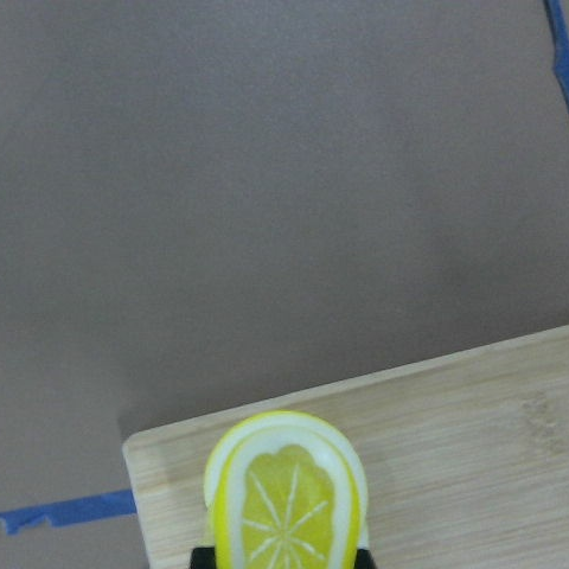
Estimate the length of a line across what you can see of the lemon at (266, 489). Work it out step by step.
Physical size ≈ 5.1 cm
Edges: (203, 489), (366, 489)
Size in pixels = 366 − 203 = 163 px
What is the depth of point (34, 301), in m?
0.235
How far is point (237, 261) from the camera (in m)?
0.231
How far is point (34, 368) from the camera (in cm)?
23.3
